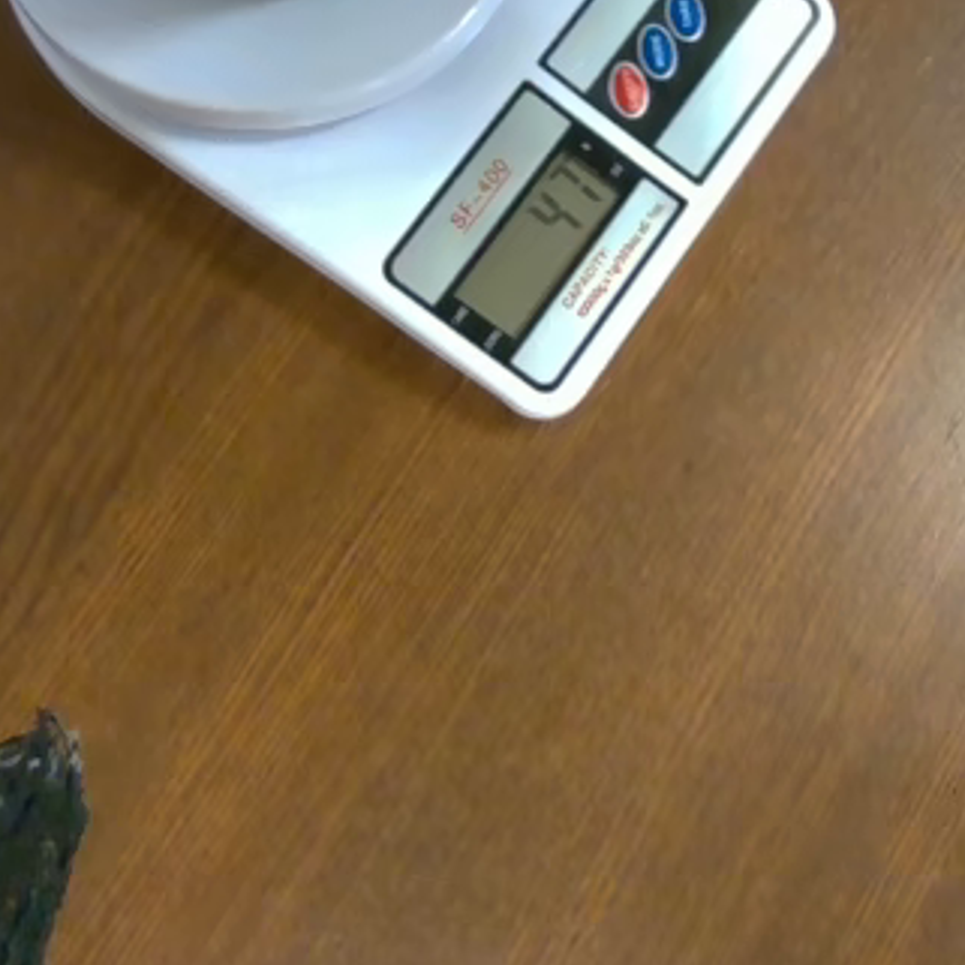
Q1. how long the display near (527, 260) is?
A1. Approx. 5.0cm

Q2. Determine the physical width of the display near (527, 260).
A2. Approx. 2.0cm

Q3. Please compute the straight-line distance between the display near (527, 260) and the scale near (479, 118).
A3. Approx. 4.1cm

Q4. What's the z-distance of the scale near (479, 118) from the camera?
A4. Approx. 26.3cm

